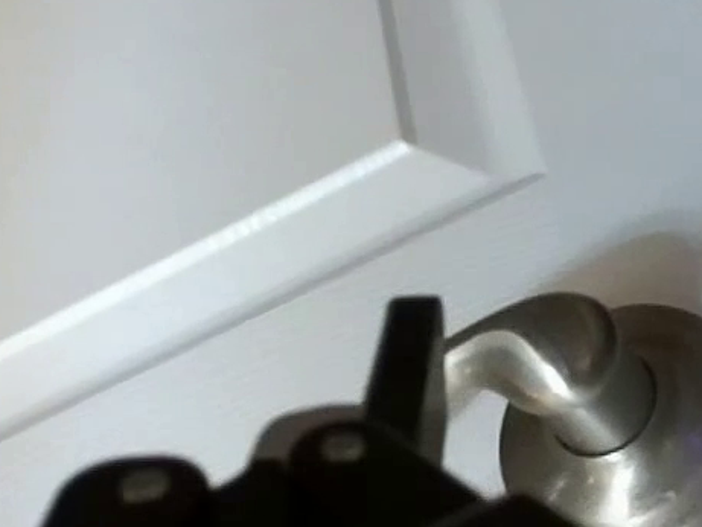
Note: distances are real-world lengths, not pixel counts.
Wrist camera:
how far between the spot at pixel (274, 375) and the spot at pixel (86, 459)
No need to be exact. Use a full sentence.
Measured point to point, the spot at pixel (274, 375) and the spot at pixel (86, 459) are 7 centimetres apart.
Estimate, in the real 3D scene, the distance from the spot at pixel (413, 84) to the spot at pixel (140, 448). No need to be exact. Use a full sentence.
The spot at pixel (140, 448) lies at a distance from the spot at pixel (413, 84) of about 15 centimetres.
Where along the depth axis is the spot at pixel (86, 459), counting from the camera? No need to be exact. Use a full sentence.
From the viewpoint of this photo, the spot at pixel (86, 459) is 38 centimetres away.
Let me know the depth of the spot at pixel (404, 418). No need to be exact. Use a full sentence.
From where the picture was taken, the spot at pixel (404, 418) is about 13 centimetres away.
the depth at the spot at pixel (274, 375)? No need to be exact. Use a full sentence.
The distance between the lens and the spot at pixel (274, 375) is 35 centimetres.
